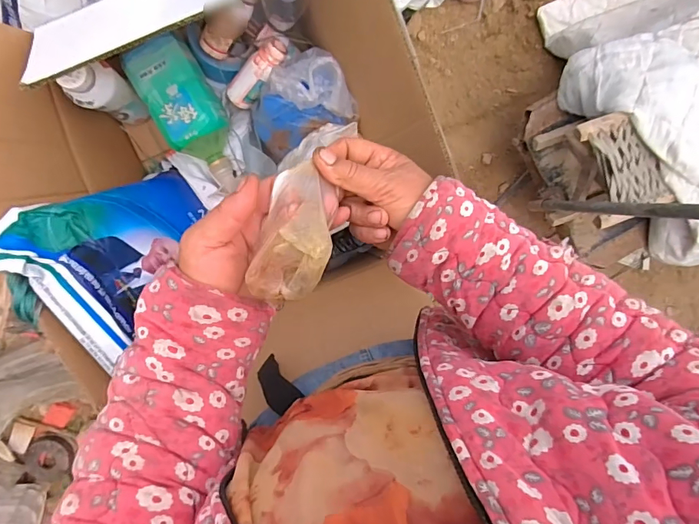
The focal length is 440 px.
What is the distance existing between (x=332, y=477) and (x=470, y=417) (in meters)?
0.094

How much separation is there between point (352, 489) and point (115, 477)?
0.515 ft

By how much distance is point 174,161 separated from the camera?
0.694 m

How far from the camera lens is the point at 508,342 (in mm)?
349

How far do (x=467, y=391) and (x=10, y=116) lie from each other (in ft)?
1.919

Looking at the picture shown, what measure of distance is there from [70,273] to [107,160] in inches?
11.03

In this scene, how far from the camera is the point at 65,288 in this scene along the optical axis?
450 mm

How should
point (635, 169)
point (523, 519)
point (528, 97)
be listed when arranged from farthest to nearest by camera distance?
point (528, 97), point (635, 169), point (523, 519)

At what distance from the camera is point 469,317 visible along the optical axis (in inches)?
14.29

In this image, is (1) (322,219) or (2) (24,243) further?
(2) (24,243)

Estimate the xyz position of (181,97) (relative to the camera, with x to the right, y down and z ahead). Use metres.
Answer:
(-0.237, -0.232, 0.619)

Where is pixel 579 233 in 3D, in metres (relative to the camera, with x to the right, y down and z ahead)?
(0.583, -0.073, 1.112)

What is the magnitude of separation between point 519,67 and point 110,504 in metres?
1.389

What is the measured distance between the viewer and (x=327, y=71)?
560 mm

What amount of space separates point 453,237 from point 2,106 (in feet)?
1.746

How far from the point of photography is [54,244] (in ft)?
1.513

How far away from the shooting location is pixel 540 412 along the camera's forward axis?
25.3cm

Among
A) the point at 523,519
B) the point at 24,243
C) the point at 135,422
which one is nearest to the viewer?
the point at 523,519

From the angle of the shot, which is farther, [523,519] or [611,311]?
[611,311]

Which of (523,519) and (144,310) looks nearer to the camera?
(523,519)

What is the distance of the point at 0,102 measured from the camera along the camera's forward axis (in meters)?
0.502

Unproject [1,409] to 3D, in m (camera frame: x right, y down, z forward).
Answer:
(-0.845, 0.357, 1.065)

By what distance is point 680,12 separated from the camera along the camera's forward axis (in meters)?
1.036
